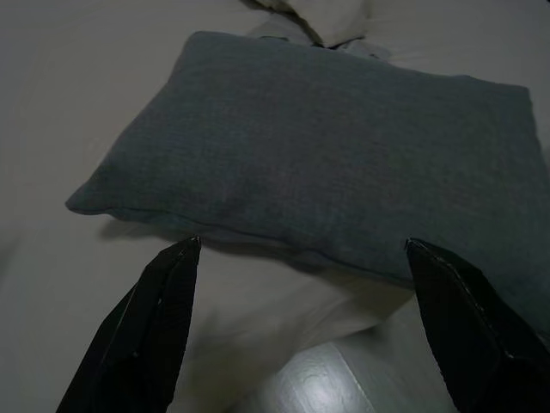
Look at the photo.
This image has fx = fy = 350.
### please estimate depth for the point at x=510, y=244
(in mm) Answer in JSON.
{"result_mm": 260}

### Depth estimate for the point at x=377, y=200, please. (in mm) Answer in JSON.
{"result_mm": 254}

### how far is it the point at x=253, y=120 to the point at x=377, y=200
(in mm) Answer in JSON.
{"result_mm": 114}

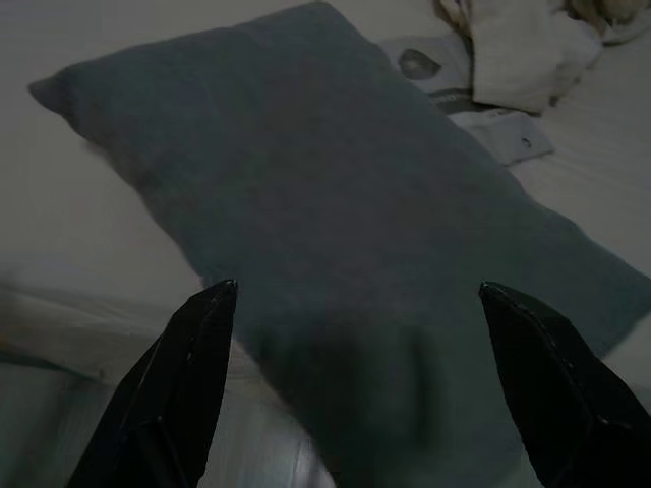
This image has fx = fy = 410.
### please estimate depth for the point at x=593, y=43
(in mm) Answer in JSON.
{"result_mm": 466}

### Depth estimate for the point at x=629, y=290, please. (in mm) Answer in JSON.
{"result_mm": 298}

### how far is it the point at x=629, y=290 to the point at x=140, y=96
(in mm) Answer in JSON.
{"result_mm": 365}

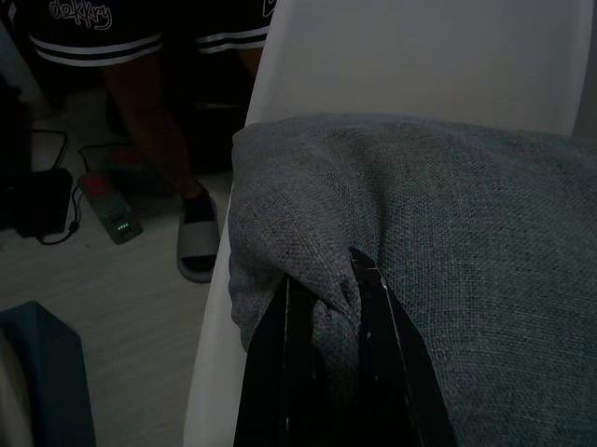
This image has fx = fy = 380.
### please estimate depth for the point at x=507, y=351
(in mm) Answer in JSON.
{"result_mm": 95}

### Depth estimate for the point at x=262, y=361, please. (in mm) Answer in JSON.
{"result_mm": 70}

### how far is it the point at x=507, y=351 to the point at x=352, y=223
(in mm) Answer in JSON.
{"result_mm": 50}

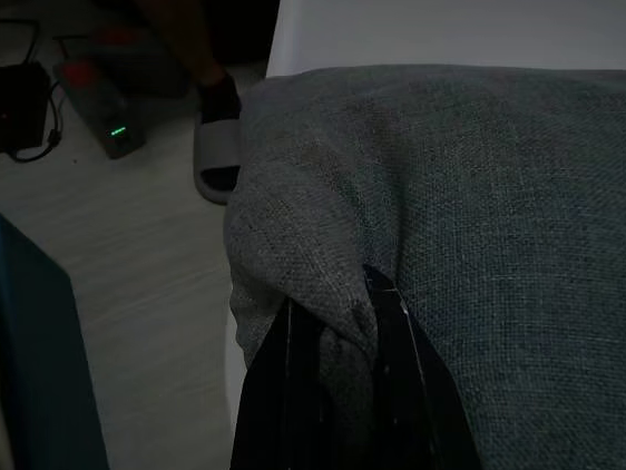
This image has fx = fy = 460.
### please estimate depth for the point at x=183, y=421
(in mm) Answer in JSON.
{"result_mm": 637}

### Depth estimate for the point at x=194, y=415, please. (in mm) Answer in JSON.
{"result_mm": 640}

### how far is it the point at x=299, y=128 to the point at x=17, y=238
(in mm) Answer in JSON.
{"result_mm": 640}

